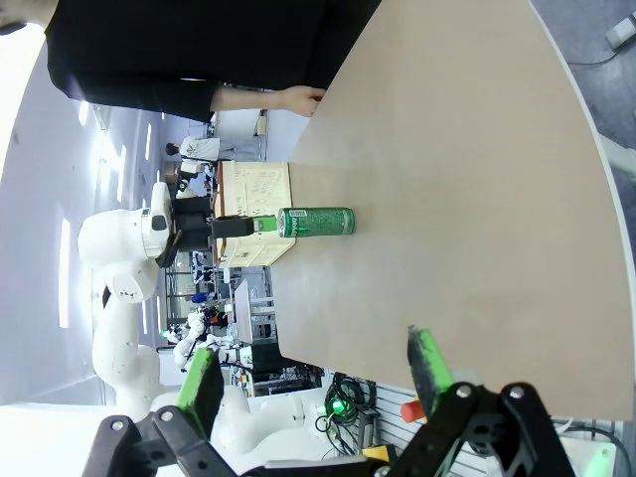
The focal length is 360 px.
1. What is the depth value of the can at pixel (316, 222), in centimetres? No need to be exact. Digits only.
62
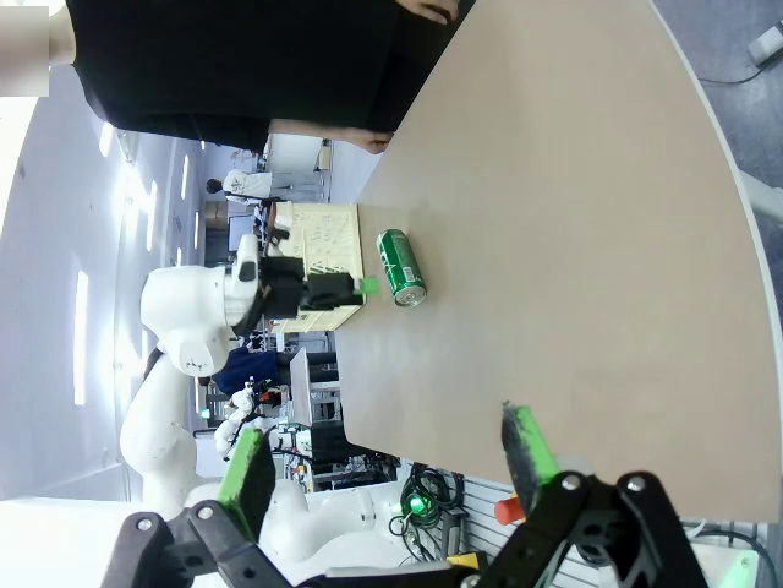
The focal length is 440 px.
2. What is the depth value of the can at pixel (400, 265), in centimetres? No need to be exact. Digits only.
67
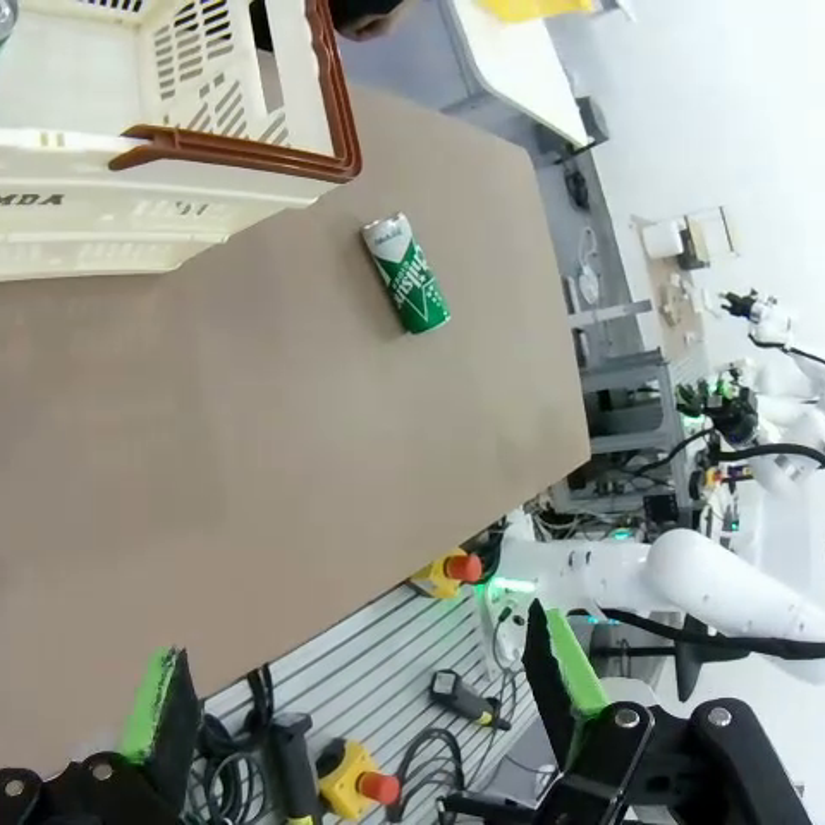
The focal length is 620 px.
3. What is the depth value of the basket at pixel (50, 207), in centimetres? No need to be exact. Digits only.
29
